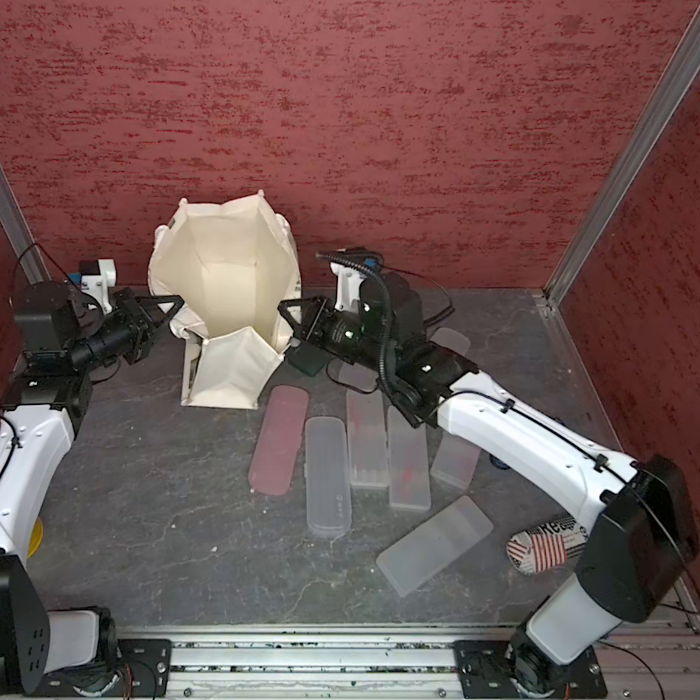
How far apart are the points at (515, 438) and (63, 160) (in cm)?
91.7
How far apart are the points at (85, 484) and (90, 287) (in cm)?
39.3
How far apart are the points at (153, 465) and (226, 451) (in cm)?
13.3
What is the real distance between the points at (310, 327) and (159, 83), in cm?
52.0
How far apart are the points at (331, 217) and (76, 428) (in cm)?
70.1
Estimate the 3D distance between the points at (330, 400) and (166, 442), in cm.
32.2
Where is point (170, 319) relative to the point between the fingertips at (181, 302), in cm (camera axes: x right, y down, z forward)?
-1.0, 2.6, -3.2
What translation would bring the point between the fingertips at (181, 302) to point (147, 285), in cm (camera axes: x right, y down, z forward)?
-4.6, -2.3, -0.8
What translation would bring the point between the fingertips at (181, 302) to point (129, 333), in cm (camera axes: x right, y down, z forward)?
-5.4, 4.4, -7.3
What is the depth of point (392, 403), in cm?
59.2
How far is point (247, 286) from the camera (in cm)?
103.6
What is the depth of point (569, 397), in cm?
105.9
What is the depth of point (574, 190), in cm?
106.1
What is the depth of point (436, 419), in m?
0.591
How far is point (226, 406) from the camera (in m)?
0.933
